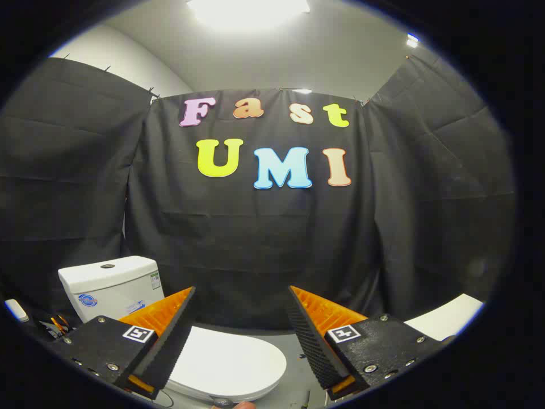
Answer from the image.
(1) Guess how far the spot at column 149, row 229 is from the lens.
[A] 261.2 cm
[B] 100.1 cm
[C] 61.9 cm
[D] 161.7 cm
Solution: [B]
(2) From this vantage point, how far off is the spot at column 209, row 114?
[A] 214.3 cm
[B] 63.2 cm
[C] 116.4 cm
Solution: [C]
(3) Could you estimate how far the spot at column 137, row 168 is from the camera?
[A] 389.7 cm
[B] 103.2 cm
[C] 200.5 cm
Solution: [B]
(4) What's the difference between how far the spot at column 139, row 195 is and how far the spot at column 133, row 268 is from the camera?
[A] 84.1 cm
[B] 59.3 cm
[C] 169.2 cm
[D] 119.3 cm
Solution: [B]
